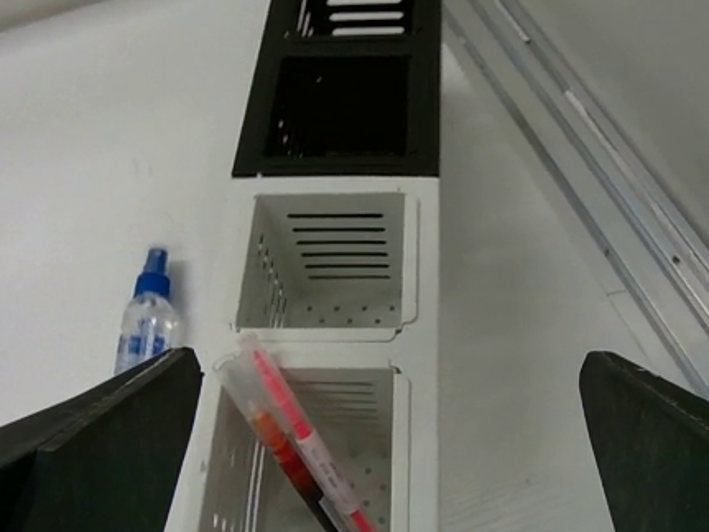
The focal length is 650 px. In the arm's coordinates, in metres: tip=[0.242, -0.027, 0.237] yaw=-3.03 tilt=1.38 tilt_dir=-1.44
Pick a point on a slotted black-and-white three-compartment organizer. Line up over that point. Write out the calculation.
Slotted black-and-white three-compartment organizer: pixel (334, 186)
Spot straight below the gripper: (410, 477)
Error right in the image ≈ -0.036 m
Error up in the image ≈ 0.141 m
Image right, in the arm's axes = (cos(yaw), sin(yaw)) = (cos(-3.03), sin(-3.03)) = (-0.994, -0.111)
Image up, in the arm's axes = (-sin(yaw), cos(yaw)) = (0.111, -0.994)
Move = error right · image right + error up · image up = -0.036 · (-0.994, -0.111) + 0.141 · (0.111, -0.994) = (0.051, -0.136) m
New position = tip + move = (0.242, -0.027) + (0.051, -0.136) = (0.293, -0.163) m
Distance to move = √(0.051² + (-0.136)²) = 0.145 m
Lined up already (within 0.02 m)? 0.145 ≥ 0.02, so no
